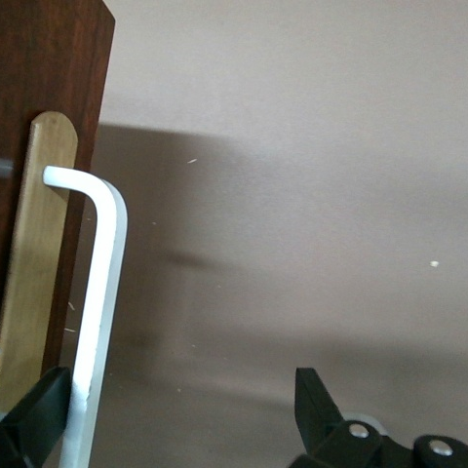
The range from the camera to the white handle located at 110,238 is 13.9 cm.
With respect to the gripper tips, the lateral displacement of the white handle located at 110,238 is 2.6 cm to the left.
